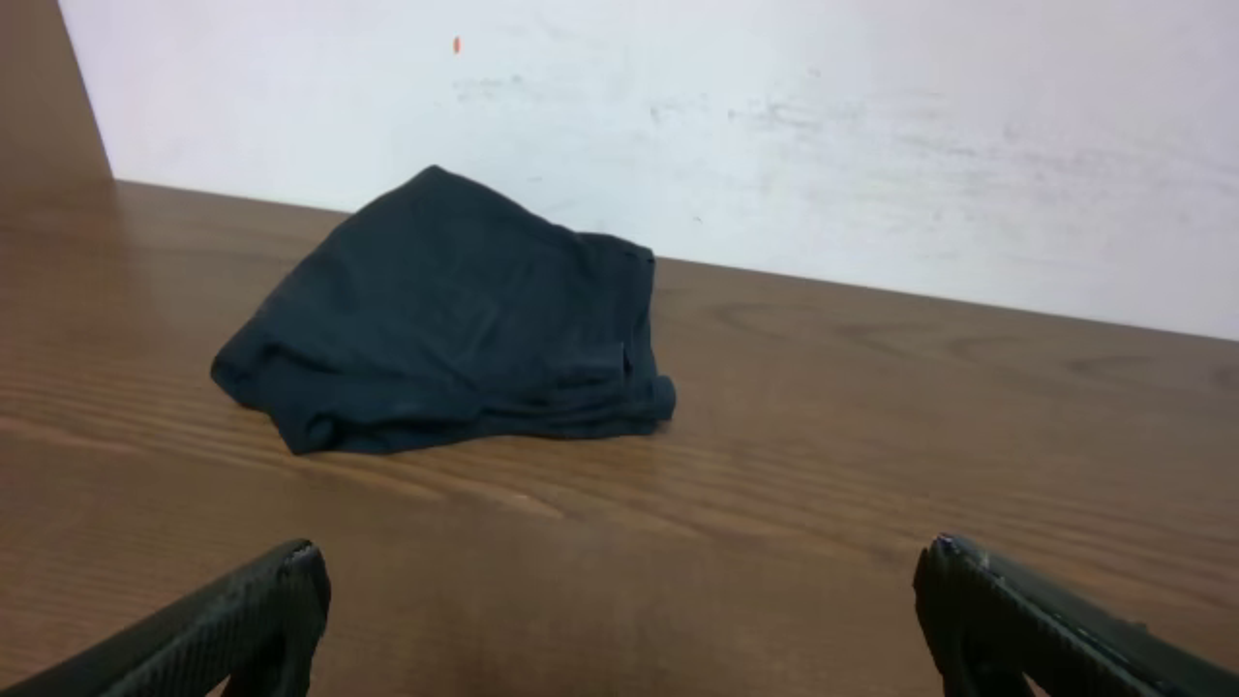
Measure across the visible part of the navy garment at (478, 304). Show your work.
Actual size ~ 26.0 cm
Opposite edges: (250, 321), (648, 292)
Apparent size = sqrt((648 - 250)**2 + (321 - 292)**2) = 399 px
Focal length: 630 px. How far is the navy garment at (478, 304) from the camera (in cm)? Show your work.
Depth = focal length * actual size / apparent size = 630 * 26.0 / 399 = 41.1 cm
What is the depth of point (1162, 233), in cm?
56.5
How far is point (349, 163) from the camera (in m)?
0.592
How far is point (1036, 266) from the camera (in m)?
0.589
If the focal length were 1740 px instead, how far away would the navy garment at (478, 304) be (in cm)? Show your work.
Depth = focal length * actual size / apparent size = 1740 * 26.0 / 399 = 113.4 cm
